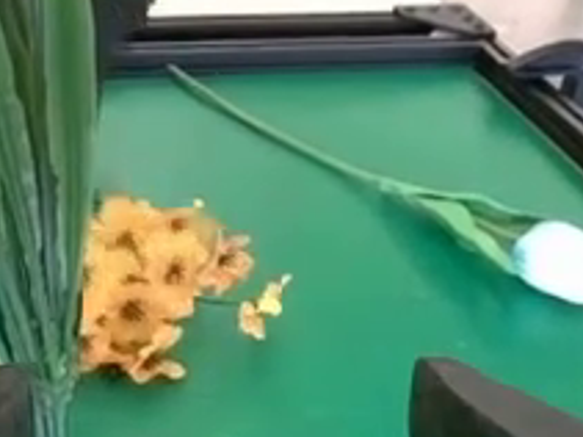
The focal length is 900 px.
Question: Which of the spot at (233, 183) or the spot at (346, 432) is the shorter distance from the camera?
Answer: the spot at (346, 432)

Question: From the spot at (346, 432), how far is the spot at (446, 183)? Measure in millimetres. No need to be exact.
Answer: 234 mm

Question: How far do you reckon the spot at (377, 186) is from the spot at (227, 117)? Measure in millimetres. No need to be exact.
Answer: 122 mm

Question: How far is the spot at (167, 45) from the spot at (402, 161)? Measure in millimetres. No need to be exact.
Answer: 203 mm

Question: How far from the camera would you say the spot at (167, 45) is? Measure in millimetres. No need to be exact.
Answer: 673 mm

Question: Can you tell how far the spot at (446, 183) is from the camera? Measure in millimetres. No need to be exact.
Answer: 575 mm

